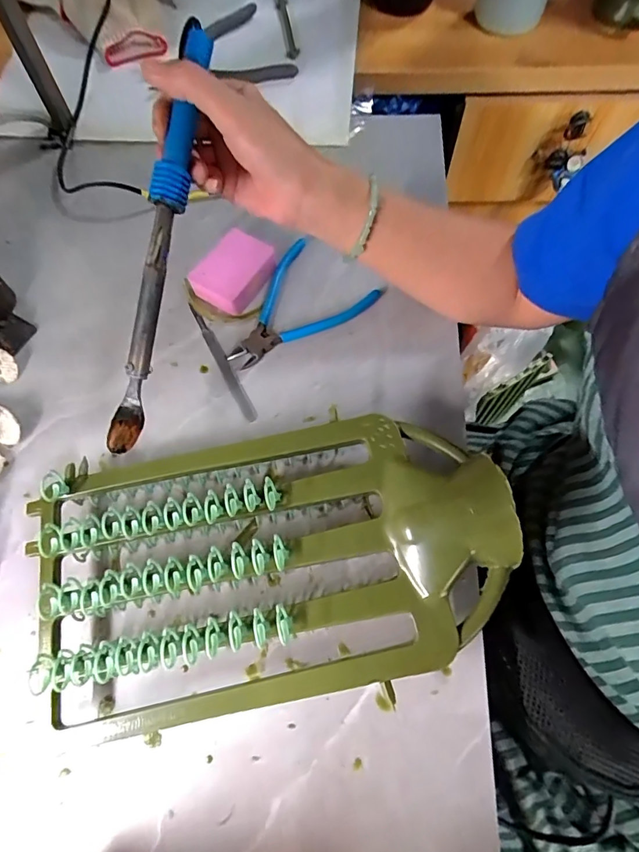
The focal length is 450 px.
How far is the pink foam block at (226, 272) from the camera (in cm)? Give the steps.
Opposite edges: (261, 240), (211, 306)
Physical span parallel to the image plane ≈ 8.1 cm
Span in the image = √((261 - 211)² + (306 - 240)²) = 83 px
Depth = focal length · physical span / span in the image = 450 · 8.1 / 83 = 43.9 cm
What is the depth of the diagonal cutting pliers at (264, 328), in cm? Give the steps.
Opposite edges: (305, 239), (228, 360)
Physical span parallel to the image plane ≈ 13.7 cm
Span in the image = √((305 - 228)² + (360 - 239)²) = 143 px
Depth = focal length · physical span / span in the image = 450 · 13.7 / 143 = 43.1 cm
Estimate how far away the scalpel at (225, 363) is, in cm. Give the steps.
Opposite edges: (191, 304), (253, 421)
Physical span parallel to the image plane ≈ 12.4 cm
Span in the image = √((253 - 191)² + (421 - 304)²) = 132 px
Depth = focal length · physical span / span in the image = 450 · 12.4 / 132 = 42.3 cm
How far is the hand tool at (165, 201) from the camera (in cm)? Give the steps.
Opposite edges: (201, 27), (116, 454)
Physical span parallel to the image plane ≈ 30.1 cm
Span in the image = √((201 - 116)² + (454 - 27)²) = 435 px
Depth = focal length · physical span / span in the image = 450 · 30.1 / 435 = 31.1 cm
